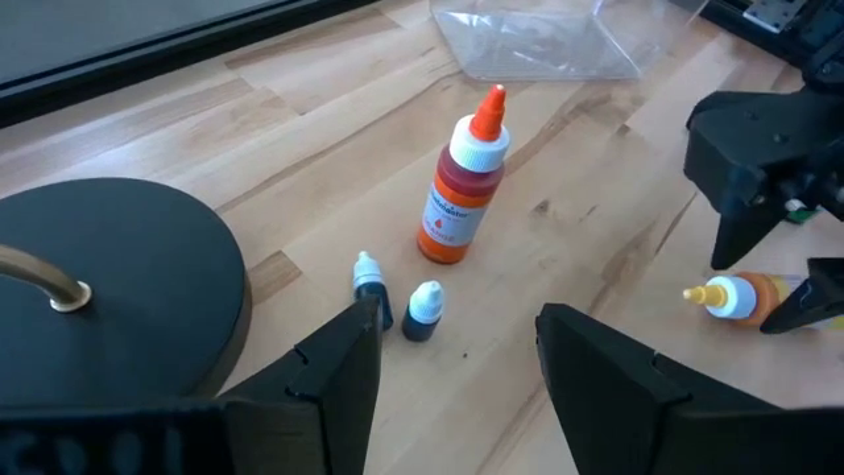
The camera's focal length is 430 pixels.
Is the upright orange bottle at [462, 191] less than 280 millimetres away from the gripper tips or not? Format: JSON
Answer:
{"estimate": true}
